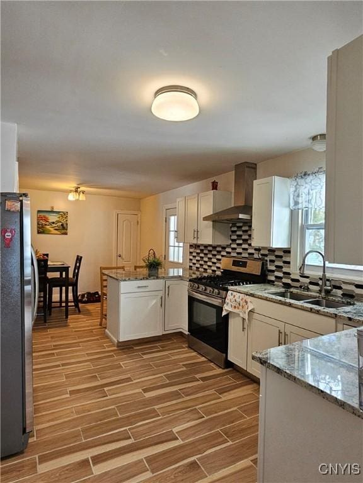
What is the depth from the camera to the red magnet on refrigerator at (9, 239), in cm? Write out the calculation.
Edge pixels: (8, 228), (8, 248)
True size across the line of sight: about 12.5 cm
Size in the image = 248 - 228 = 20 px
Focal length: about 290 px
Distance = focal length * true size / size in the image = 290 * 12.5 / 20 = 181.2 cm
